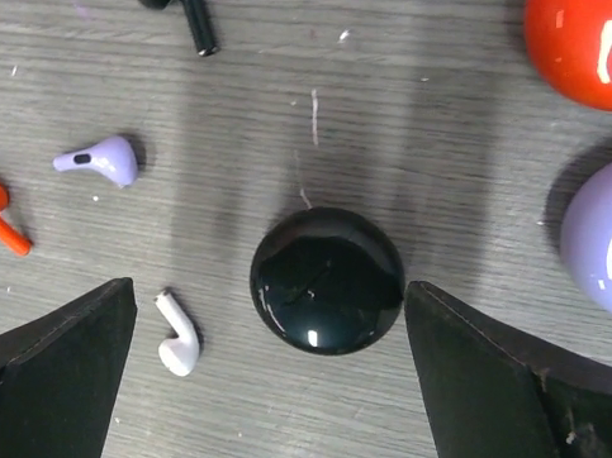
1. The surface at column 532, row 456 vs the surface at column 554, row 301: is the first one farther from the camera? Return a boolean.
False
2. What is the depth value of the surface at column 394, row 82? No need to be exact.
About 147 mm.
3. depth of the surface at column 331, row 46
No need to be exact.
About 146 mm.
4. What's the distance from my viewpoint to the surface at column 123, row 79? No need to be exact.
About 160 mm.
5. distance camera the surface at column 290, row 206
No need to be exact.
About 165 mm.
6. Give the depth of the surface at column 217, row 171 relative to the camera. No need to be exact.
About 165 mm.
